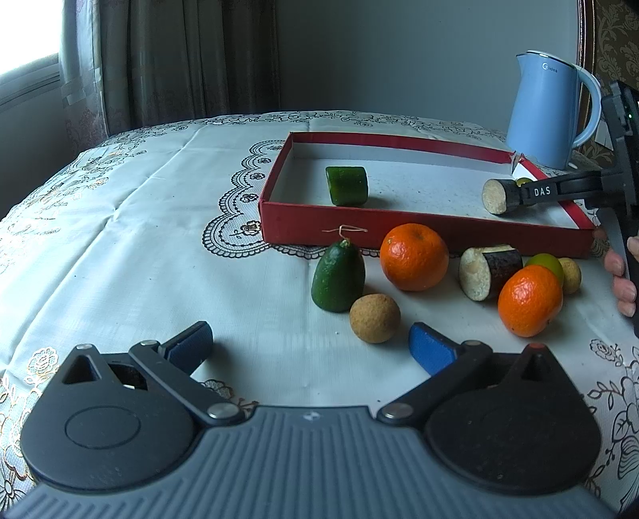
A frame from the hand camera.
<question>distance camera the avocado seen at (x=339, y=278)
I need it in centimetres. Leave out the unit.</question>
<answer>15.8</answer>
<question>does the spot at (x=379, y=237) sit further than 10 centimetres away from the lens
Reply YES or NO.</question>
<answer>YES</answer>
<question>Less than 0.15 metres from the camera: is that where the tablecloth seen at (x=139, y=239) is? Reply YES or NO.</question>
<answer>NO</answer>
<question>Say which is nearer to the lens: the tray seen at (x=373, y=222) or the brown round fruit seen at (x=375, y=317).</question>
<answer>brown round fruit</answer>
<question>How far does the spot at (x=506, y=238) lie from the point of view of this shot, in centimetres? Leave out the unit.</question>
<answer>19.5</answer>
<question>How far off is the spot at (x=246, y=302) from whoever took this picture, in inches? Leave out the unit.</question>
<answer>6.9</answer>
